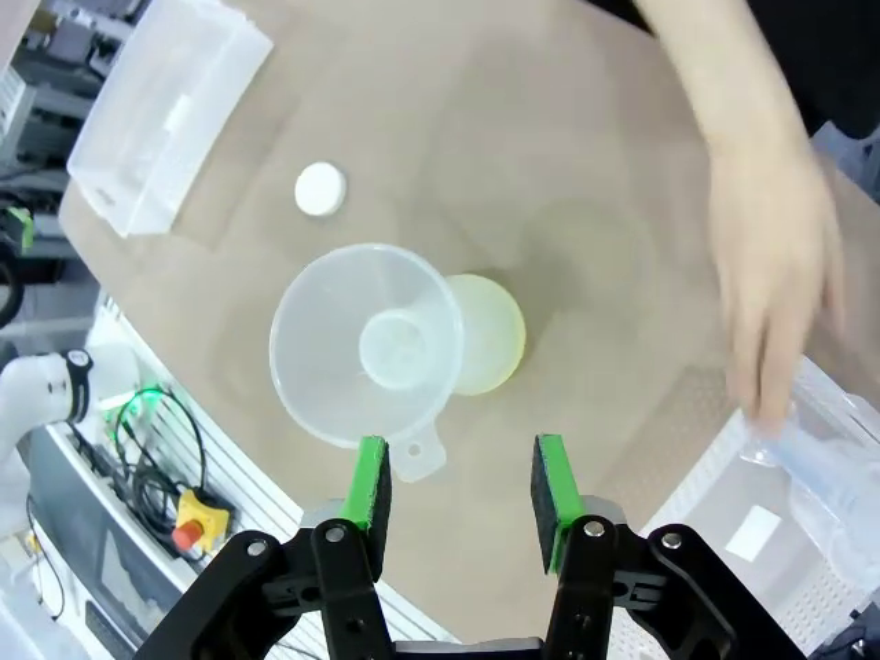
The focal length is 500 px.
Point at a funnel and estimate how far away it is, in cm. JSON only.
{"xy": [371, 347], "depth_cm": 28.4}
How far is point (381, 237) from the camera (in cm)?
46.0
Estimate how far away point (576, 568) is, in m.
0.088
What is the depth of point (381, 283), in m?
0.261
